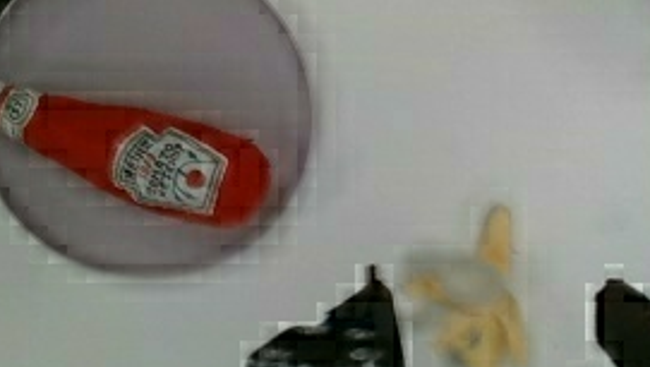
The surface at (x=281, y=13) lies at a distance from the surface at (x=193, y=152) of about 0.14 meters.
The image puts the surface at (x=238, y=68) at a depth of 0.56 meters.
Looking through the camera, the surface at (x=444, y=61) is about 0.57 meters away.
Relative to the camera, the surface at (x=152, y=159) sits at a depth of 0.50 meters.
